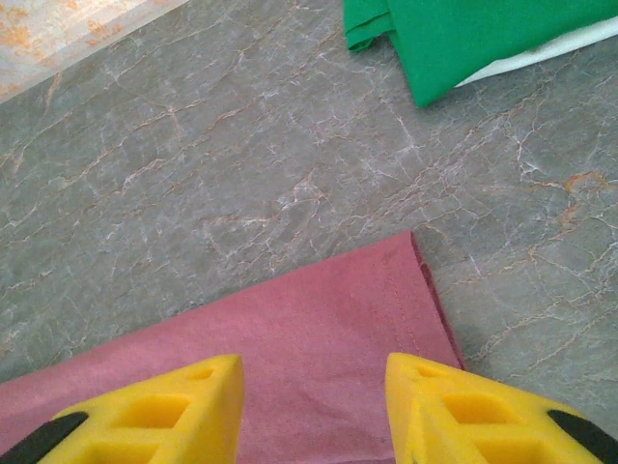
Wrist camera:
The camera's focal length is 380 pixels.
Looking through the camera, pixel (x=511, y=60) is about 7.7 in away.
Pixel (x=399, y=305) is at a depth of 7.4 in.
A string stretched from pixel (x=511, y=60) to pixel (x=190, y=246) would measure 8.4 in.
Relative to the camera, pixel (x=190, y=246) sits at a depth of 9.6 in.
